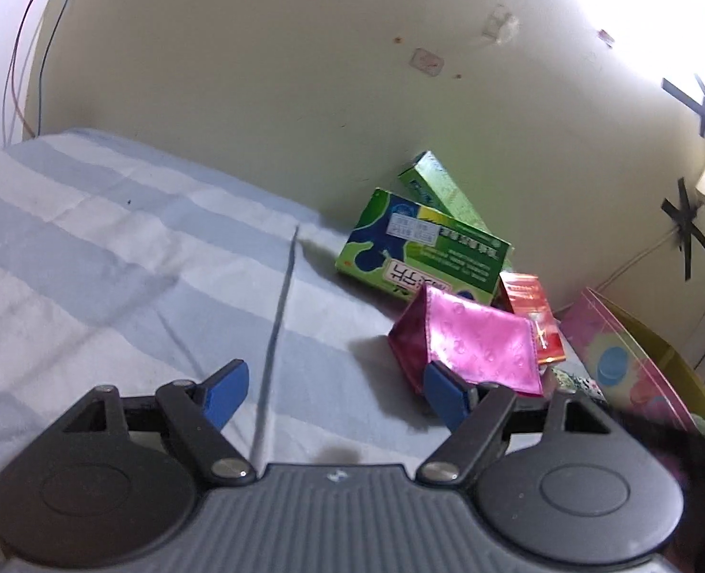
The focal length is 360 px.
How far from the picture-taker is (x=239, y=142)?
33.8 cm

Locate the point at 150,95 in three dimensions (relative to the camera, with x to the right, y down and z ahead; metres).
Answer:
(-0.232, -0.221, 0.304)

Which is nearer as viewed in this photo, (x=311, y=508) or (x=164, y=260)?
(x=311, y=508)

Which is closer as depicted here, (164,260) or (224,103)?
(164,260)

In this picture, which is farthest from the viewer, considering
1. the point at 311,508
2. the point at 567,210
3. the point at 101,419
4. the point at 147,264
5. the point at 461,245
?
the point at 567,210

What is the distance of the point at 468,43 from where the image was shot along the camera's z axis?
28.1cm

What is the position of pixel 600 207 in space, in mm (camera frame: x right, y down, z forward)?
(324, -102, 357)

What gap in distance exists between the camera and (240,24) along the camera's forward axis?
27.2 centimetres

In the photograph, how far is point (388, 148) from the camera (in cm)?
34.0

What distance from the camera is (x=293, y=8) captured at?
0.267 meters

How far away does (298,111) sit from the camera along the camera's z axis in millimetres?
322

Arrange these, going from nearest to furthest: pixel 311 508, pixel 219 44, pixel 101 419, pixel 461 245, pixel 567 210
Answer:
pixel 311 508
pixel 101 419
pixel 461 245
pixel 219 44
pixel 567 210

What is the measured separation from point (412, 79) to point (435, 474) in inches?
13.82

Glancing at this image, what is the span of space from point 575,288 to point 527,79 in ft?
0.931

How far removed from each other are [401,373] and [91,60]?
494 millimetres

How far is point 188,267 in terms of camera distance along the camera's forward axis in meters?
0.195

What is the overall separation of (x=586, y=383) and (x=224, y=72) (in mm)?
501

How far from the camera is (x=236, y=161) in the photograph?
0.348m

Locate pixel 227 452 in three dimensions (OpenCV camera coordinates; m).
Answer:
(-0.026, 0.035, 0.063)

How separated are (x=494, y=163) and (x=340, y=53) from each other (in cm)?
20.2

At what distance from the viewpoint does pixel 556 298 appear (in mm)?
421

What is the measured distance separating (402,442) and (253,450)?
7.1cm
